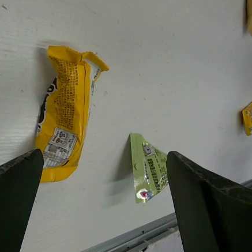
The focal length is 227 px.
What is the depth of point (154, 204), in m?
0.368
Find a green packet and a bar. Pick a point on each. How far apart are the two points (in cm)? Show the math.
Green packet: at (147, 165), depth: about 29.5 cm
Bar: at (65, 111), depth: about 20.2 cm
Gap in the image plane: about 10.9 cm
Depth gap = 29.5 - 20.2 = 9.3 cm
Total distance = sqrt(gap in the image plane^2 + depth gap^2) = sqrt(10.9^2 + 9.3^2) = 14.3 cm
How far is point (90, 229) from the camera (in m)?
0.291
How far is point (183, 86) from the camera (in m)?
0.350
